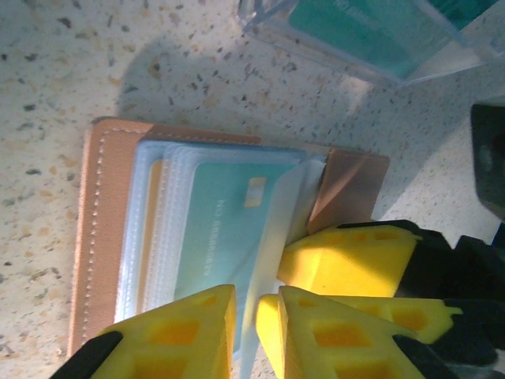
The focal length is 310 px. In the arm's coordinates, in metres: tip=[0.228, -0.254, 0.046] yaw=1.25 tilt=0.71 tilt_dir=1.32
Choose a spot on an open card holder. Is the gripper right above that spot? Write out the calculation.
Open card holder: pixel (102, 205)
Where the gripper would land: (214, 264)
Error right in the picture ≈ -0.030 m
Error up in the picture ≈ 0.029 m
Picture right, in the arm's axes = (cos(yaw), sin(yaw)) = (cos(1.25), sin(1.25)) = (0.315, 0.949)
Picture up, in the arm's axes = (-sin(yaw), cos(yaw)) = (-0.949, 0.315)
Move = error right × picture right + error up × picture up = -0.030 × (0.315, 0.949) + 0.029 × (-0.949, 0.315) = (-0.037, -0.019) m
Target = tip + move = (0.228, -0.254) + (-0.037, -0.019) = (0.191, -0.273) m
Length of the move = √((-0.037)² + (-0.019)²) = 0.042 m
Lined up (within 0.02 m)? 0.042 ≥ 0.02, so no
